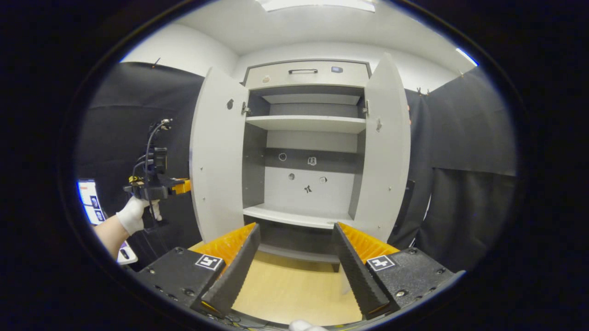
I wonder if the shoe cabinet at pixel (307, 138) is further away from the camera than the spot at pixel (283, 230). Return JSON. Answer: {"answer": true}
How long would a straight line from the spot at pixel (321, 77) to the shoe cabinet at pixel (307, 138) be? Report lengths in cm. Return JSON. Answer: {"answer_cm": 41.7}
What's the distance between the spot at pixel (343, 248) and the spot at pixel (283, 230)? Report lengths in cm. Return JSON. Answer: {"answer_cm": 67.9}
Tell me the distance from the camera to the spot at pixel (215, 114). Report lengths in cm. Return JSON. Answer: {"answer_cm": 38.7}
What's the distance from my viewpoint to the spot at pixel (387, 214)? Report lengths in cm. Return JSON. Answer: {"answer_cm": 25.3}
